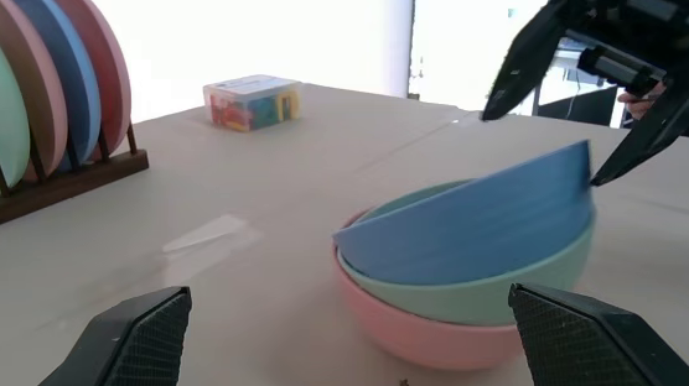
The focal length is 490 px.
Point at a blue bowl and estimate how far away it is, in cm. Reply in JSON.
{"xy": [471, 227], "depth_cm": 21.3}
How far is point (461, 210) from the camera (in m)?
0.212
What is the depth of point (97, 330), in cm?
7.5
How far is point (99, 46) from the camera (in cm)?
47.2
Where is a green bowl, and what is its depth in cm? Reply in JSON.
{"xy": [469, 302], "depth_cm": 22.3}
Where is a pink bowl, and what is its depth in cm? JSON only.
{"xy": [415, 338], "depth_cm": 24.4}
